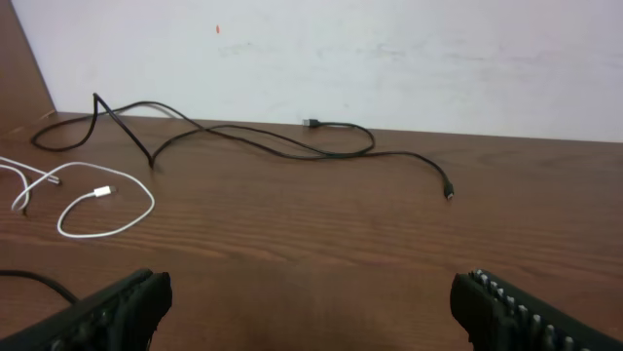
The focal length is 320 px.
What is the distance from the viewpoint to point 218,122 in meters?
0.614

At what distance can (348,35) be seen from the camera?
532 millimetres

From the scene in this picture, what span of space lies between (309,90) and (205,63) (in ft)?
0.631

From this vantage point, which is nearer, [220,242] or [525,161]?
[220,242]

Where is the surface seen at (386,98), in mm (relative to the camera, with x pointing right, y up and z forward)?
(134, 141, 582)

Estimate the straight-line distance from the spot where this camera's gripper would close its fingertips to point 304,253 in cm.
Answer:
24.0

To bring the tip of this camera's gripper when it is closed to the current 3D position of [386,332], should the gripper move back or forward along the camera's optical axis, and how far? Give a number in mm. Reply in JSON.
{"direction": "forward", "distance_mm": 163}

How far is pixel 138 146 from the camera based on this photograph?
20.27 inches

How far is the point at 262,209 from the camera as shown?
1.279ft

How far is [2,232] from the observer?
13.29 inches

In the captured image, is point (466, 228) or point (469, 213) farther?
point (469, 213)

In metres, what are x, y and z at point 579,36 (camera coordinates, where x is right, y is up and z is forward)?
(0.434, 0.228, 0.512)

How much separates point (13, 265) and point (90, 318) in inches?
13.53

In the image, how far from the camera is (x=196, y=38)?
21.61 inches

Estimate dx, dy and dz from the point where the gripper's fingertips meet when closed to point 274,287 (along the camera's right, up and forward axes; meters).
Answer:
(-0.035, -0.069, 0.197)

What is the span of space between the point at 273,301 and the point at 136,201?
0.760 ft

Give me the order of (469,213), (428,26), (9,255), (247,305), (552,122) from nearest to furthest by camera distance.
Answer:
(247,305), (9,255), (469,213), (428,26), (552,122)

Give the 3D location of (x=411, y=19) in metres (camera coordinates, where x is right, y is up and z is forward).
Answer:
(0.159, 0.254, 0.514)

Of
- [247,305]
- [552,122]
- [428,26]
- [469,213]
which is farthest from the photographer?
[552,122]

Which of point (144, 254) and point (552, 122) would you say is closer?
point (144, 254)

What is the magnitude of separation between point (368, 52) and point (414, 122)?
0.159m

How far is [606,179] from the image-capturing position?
1.581 ft

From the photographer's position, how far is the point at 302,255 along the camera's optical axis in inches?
12.88

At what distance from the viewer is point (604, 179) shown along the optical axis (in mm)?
482

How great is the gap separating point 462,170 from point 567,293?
229mm

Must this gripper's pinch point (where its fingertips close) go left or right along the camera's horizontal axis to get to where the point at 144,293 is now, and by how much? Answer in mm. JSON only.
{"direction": "left", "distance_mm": 42}

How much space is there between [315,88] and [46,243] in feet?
1.460
